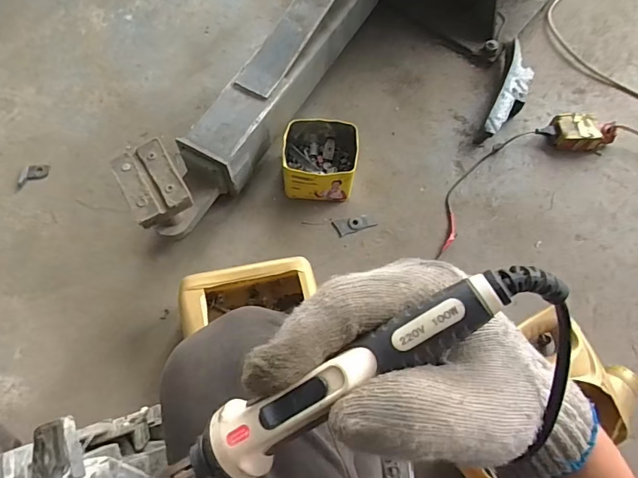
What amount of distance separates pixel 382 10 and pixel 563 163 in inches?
21.07

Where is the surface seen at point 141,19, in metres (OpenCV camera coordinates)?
(-0.413, -0.510, 1.023)

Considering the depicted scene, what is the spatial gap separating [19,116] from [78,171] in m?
0.197

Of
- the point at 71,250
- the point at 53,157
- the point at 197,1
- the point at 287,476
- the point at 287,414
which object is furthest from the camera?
the point at 197,1

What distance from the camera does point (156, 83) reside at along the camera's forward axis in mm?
945

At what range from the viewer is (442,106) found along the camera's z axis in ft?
3.160

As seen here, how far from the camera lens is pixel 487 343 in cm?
16.7

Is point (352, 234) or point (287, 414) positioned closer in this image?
point (287, 414)

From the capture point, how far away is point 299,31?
32.29 inches

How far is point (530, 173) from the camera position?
89.7 cm

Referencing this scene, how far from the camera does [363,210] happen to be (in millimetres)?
844

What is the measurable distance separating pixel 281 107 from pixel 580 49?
779mm

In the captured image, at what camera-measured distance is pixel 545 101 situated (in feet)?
3.242

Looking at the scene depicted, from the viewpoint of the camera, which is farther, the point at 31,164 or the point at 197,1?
the point at 197,1

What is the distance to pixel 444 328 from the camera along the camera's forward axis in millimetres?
151

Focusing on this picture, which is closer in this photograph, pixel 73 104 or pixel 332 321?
pixel 332 321

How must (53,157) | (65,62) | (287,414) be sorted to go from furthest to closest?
(65,62) → (53,157) → (287,414)

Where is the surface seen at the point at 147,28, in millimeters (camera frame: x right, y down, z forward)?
(-394, -486, 1016)

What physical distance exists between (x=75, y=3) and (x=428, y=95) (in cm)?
84.3

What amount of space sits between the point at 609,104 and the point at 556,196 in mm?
307

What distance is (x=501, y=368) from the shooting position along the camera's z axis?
16.5 cm

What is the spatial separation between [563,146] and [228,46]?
0.759 m

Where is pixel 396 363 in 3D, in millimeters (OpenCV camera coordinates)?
(28, 44, 156)
